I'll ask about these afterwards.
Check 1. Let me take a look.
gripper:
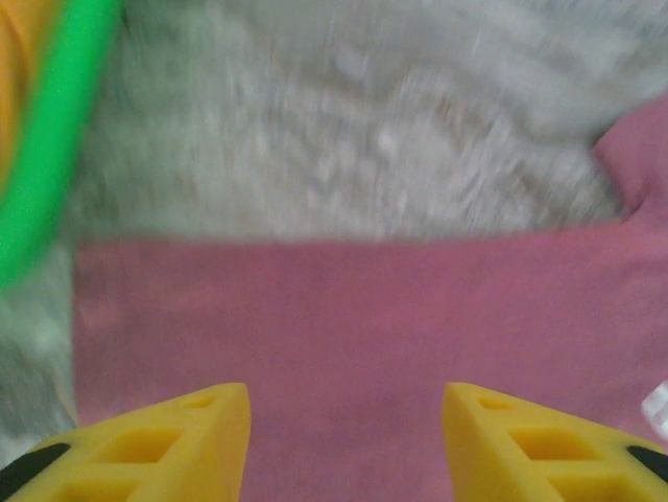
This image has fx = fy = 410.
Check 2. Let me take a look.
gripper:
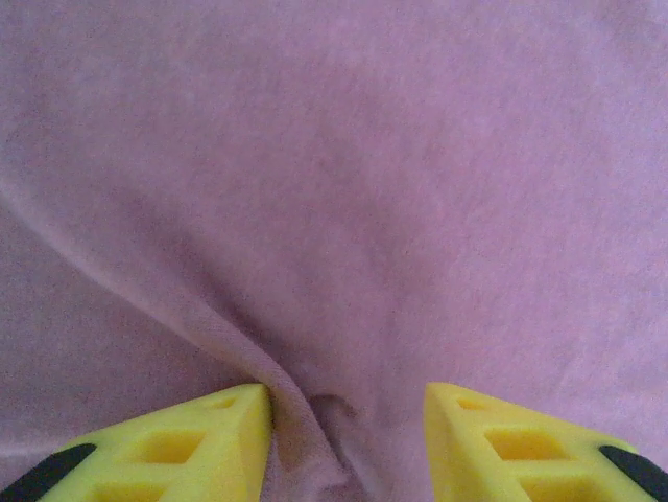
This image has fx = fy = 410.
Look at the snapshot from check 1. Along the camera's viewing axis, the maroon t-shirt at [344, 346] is 24 cm out.
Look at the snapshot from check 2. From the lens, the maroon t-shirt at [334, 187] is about 10 cm away.
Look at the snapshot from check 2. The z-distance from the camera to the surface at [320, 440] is 10 cm.
